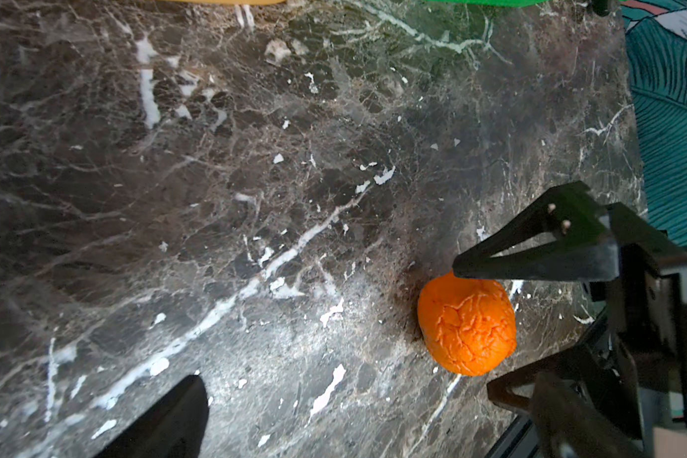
Along the camera's viewing axis, the netted orange at pixel column 465, row 308 is 189 millimeters out.
The netted orange at pixel column 465, row 308 has a width of 53 millimeters.
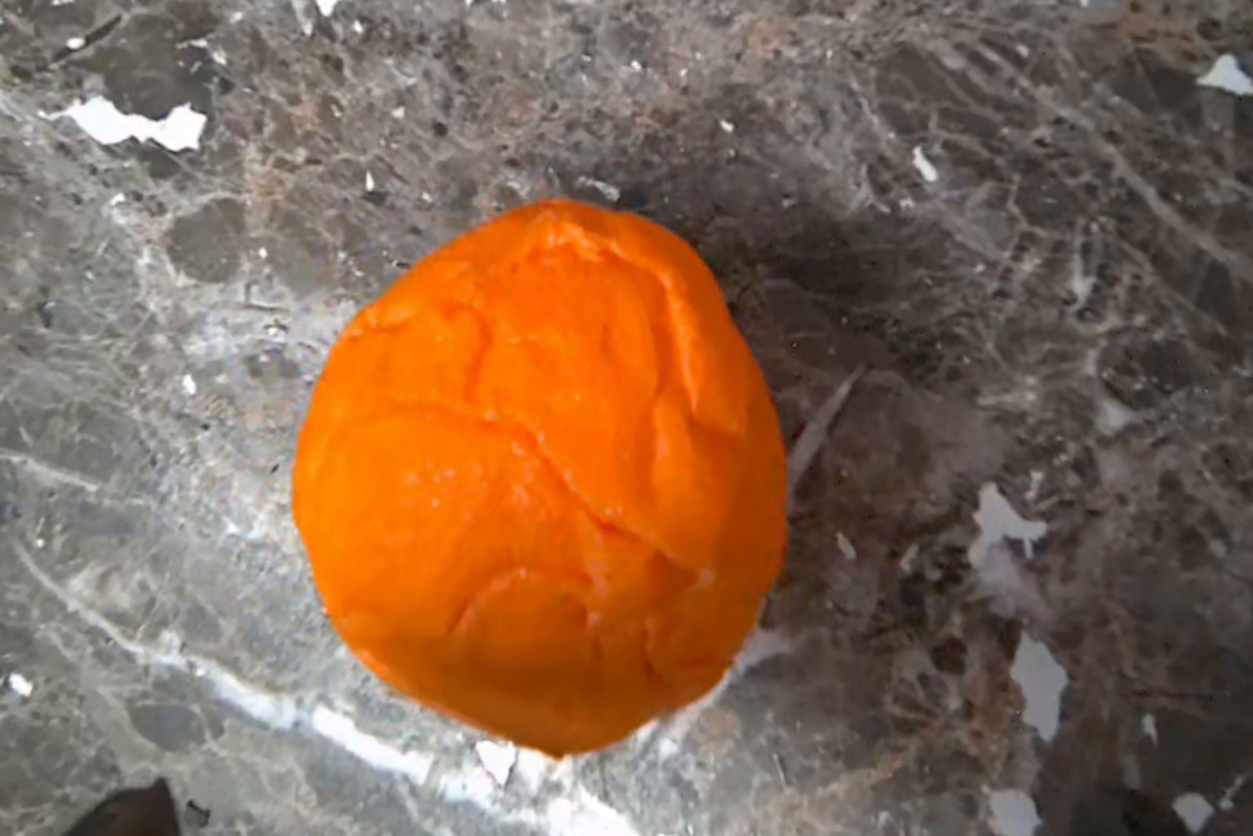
Along the camera's viewing axis, the orange at pixel column 535, row 493 is 110 millimeters out.
The orange at pixel column 535, row 493 has a width of 61 millimeters.
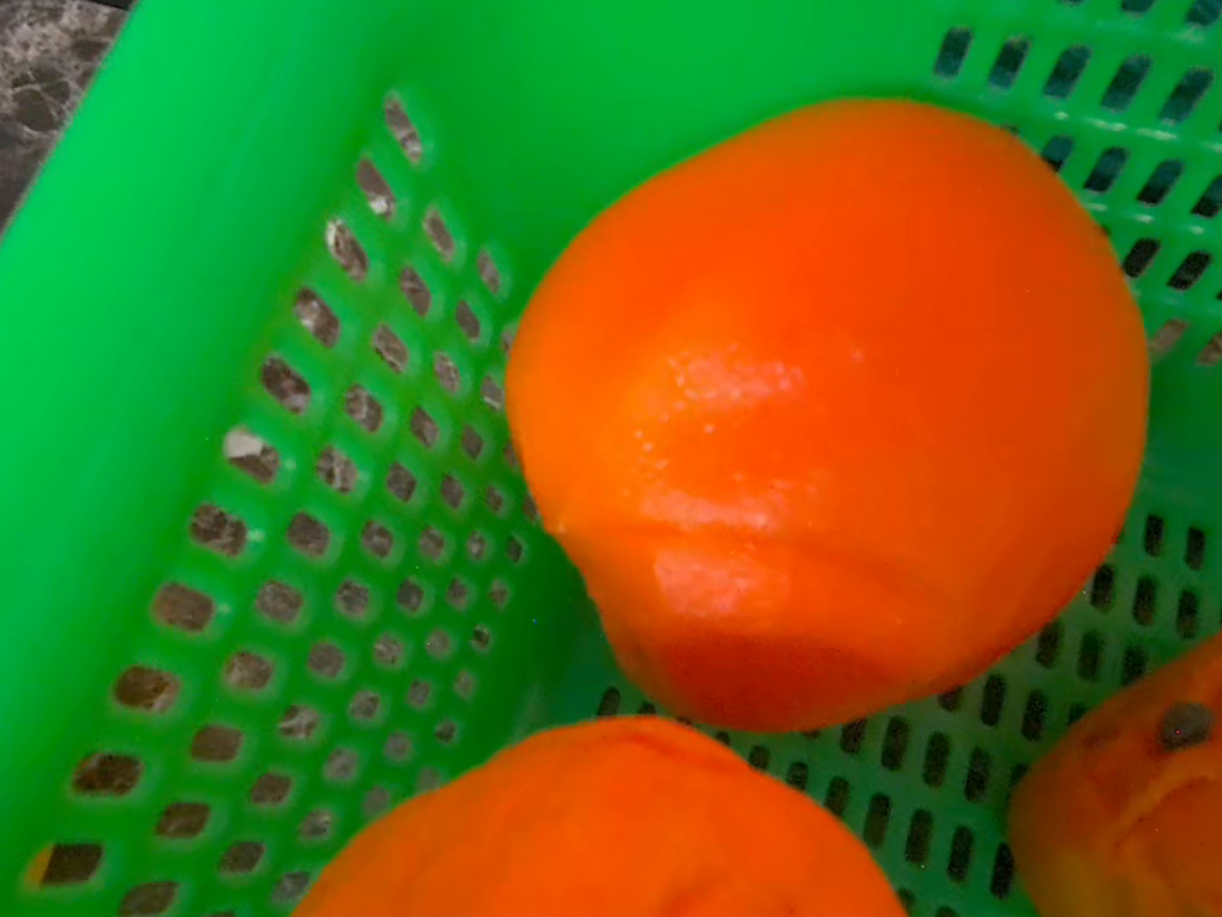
Along the camera's viewing axis, the orange at pixel column 832, row 369 is 83 millimeters out.
